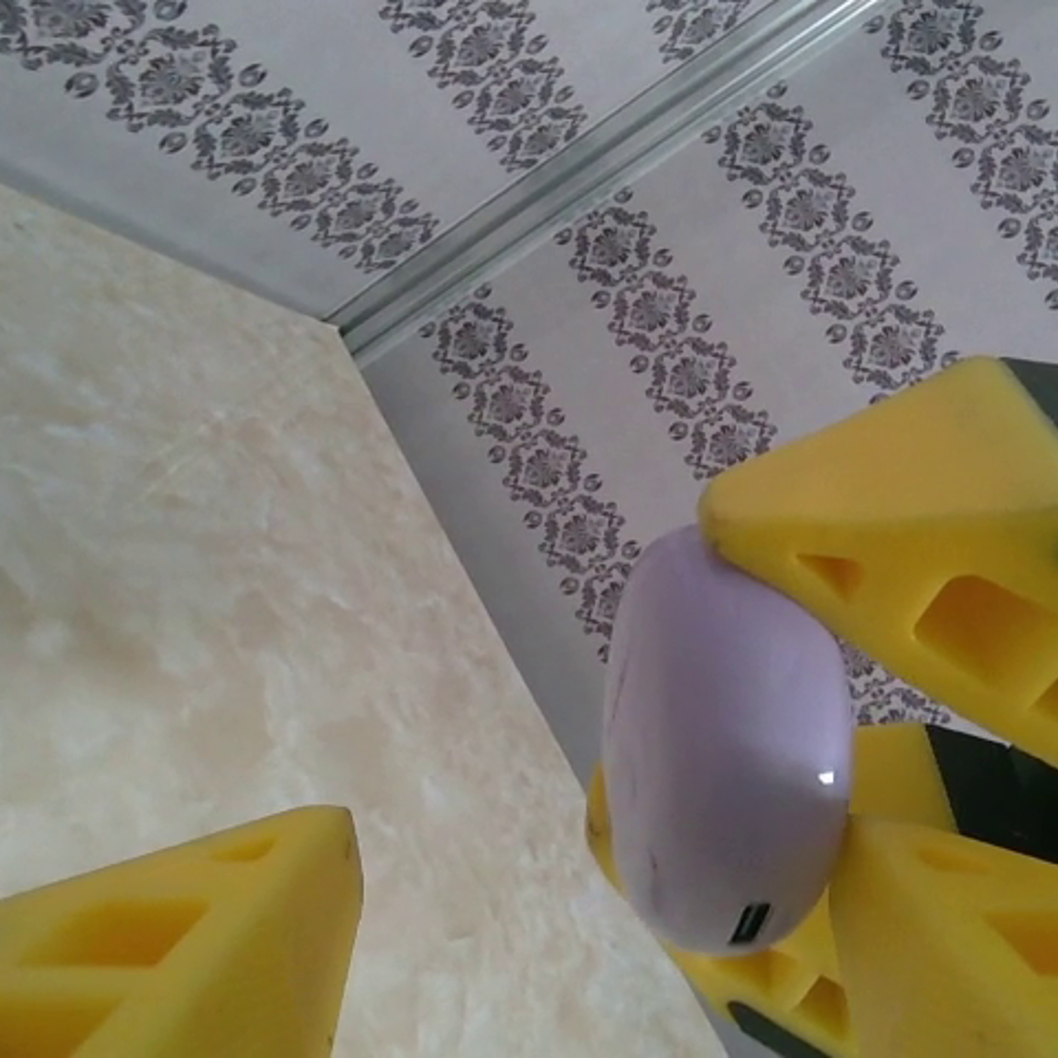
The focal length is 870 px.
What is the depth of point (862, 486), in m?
0.09
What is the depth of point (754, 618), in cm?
8.7
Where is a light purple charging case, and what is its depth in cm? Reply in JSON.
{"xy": [728, 715], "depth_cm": 8.4}
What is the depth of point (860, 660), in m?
0.62
